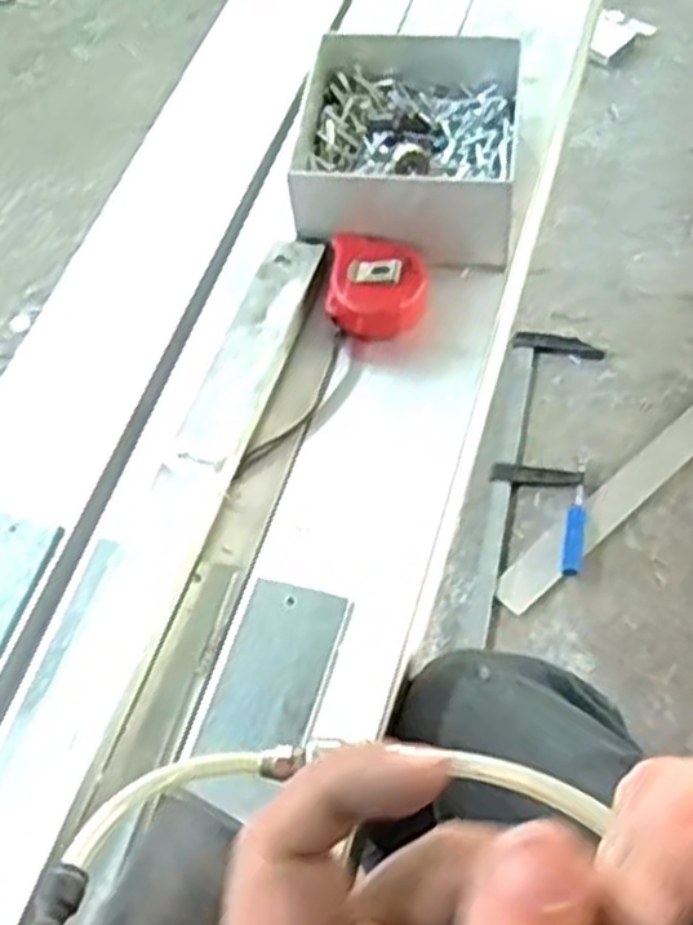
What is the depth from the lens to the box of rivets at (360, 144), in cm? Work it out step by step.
Edge pixels: (438, 35), (438, 266)
Actual size across the view ≈ 16.6 cm
Apparent size = 266 − 35 = 231 px
Focal length ≈ 980 px
Distance from the camera = focal length × actual size ÷ apparent size = 980 × 16.6 ÷ 231 = 70.4 cm
